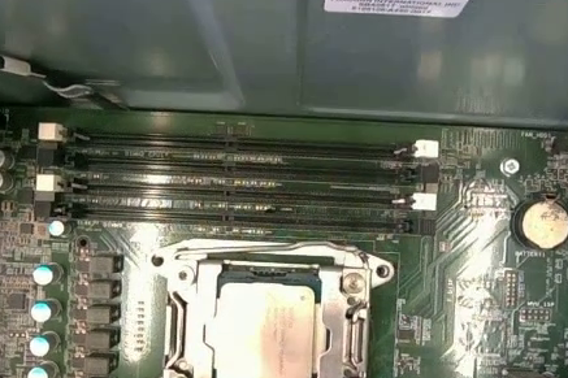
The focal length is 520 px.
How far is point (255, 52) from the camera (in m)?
0.147
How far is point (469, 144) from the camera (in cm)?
21.8
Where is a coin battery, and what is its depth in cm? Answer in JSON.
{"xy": [542, 222], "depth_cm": 21.2}
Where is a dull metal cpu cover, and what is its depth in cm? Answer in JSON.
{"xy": [351, 334], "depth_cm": 21.0}
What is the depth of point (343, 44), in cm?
13.8
